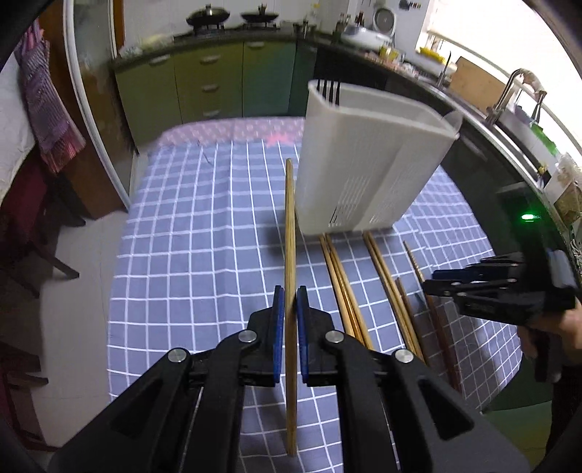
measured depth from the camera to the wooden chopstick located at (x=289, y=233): 14.9cm.
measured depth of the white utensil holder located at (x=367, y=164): 17.6cm.
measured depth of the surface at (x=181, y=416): 4.7cm.
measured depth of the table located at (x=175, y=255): 23.2cm.
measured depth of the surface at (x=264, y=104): 157.0cm.
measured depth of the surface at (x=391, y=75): 72.7cm.
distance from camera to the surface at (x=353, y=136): 14.8cm.
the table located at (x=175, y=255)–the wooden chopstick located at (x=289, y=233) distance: 15.6cm.
